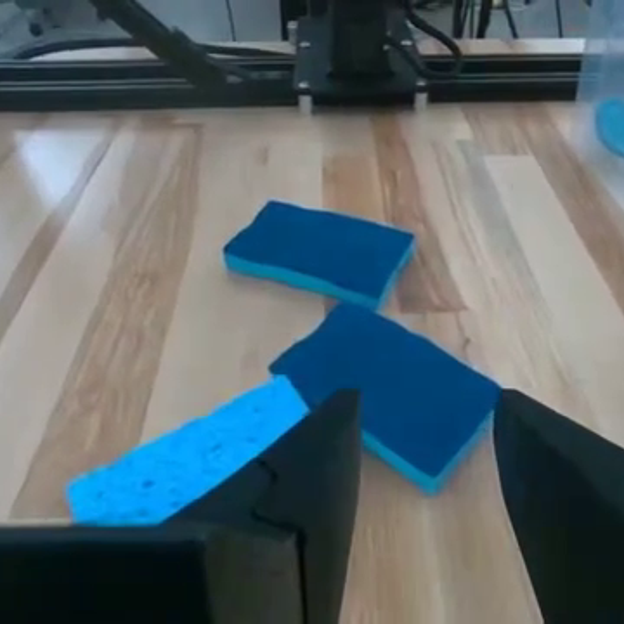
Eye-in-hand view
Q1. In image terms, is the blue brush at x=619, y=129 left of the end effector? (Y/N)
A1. N.

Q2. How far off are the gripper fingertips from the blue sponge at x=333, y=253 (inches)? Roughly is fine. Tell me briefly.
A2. Approximately 10 inches.

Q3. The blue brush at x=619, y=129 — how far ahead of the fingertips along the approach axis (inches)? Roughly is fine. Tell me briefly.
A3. Approx. 15 inches.

